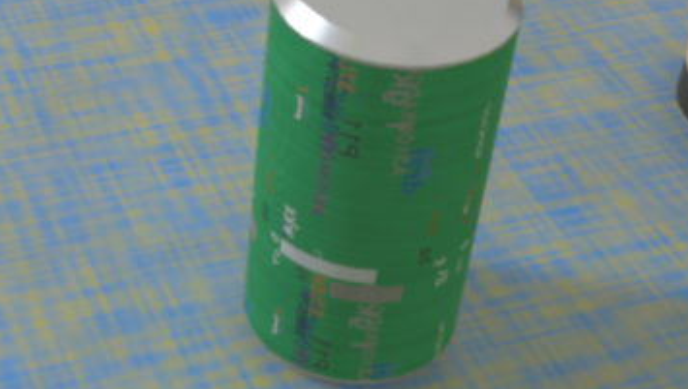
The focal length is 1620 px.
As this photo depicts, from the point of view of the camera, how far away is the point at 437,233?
1.468 ft

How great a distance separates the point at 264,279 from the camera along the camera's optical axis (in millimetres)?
471

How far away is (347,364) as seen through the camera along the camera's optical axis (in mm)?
473

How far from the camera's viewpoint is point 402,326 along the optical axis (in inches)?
18.36

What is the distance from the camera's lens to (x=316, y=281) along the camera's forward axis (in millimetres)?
456

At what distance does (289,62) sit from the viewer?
0.42 metres

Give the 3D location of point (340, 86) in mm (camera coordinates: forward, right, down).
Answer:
(413, -1, -27)

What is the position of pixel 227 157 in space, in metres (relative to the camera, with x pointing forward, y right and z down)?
(0.560, -0.040, -0.013)

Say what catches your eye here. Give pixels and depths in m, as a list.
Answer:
- can [375,146]: 0.422 m

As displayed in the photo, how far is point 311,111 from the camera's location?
1.388ft

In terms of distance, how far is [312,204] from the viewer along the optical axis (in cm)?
44.0
